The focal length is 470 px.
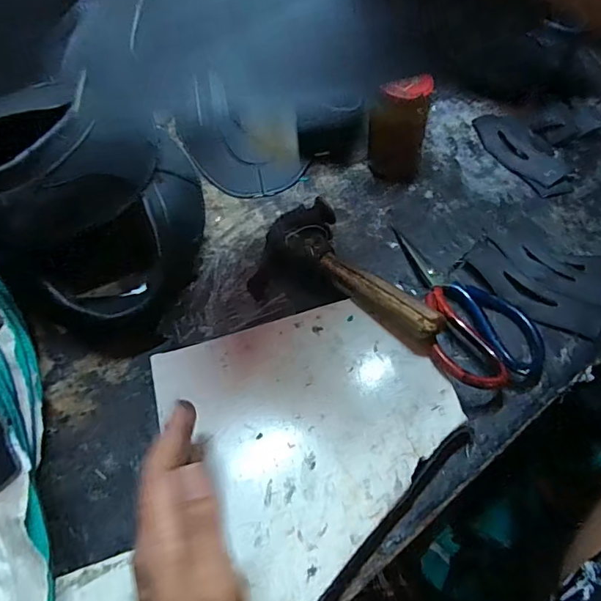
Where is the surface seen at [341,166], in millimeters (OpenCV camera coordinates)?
(49, -157, 540)

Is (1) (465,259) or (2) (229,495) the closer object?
(2) (229,495)

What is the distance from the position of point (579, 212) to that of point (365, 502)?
0.37 metres

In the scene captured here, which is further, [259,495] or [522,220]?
[522,220]

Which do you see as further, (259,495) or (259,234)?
(259,234)

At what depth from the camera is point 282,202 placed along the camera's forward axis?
51.7cm

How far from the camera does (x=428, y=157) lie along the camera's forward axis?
53.6cm

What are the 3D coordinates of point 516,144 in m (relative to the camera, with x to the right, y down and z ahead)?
(0.256, -0.184, 0.527)

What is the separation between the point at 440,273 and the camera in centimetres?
44.8

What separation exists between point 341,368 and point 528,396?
156 millimetres

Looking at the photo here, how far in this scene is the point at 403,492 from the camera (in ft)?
1.09

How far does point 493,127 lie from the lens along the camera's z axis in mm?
549

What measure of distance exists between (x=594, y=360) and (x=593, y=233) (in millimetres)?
143

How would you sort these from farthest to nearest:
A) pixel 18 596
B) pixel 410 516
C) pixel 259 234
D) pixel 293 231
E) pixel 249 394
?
pixel 259 234 → pixel 293 231 → pixel 249 394 → pixel 410 516 → pixel 18 596

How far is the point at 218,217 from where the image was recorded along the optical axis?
1.673 ft

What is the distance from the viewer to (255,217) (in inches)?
20.03

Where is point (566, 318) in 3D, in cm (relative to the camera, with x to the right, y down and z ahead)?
(24.0, 1.6, 40.6)

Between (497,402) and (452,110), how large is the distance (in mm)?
386

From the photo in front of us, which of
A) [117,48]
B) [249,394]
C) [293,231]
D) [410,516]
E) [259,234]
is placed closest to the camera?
[117,48]

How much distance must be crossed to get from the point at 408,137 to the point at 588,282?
0.24 meters

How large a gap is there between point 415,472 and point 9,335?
1.058 ft

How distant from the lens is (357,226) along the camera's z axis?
488mm

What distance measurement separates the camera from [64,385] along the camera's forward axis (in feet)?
1.39
